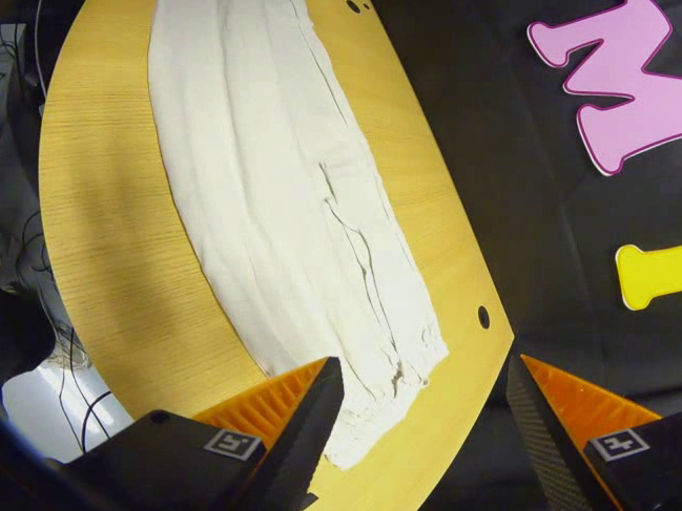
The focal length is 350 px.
Operator: Which is nearer to the camera, would you say: the trousers seen at [277, 175] or the spot at [421, 16]?
Robot: the trousers seen at [277, 175]
Operator: The spot at [436, 301] is how far from the camera?
Robot: 53.0 centimetres
Operator: What's the straight distance from the spot at [419, 470] over to the spot at [292, 81]?
Robot: 62.4 centimetres
Operator: how far between the spot at [436, 301] and the trousers seen at [277, 175]
Robot: 34.1 centimetres
Operator: Based on this photo, what's the distance between the spot at [479, 66] and the spot at [674, 201]?
Robot: 52.9 centimetres
Operator: Need to know the nearer one: the spot at [479, 66] or the spot at [292, 81].
Robot: the spot at [292, 81]
Operator: How far off is the spot at [419, 470] from whoever took this picture?
Robot: 35.7 centimetres
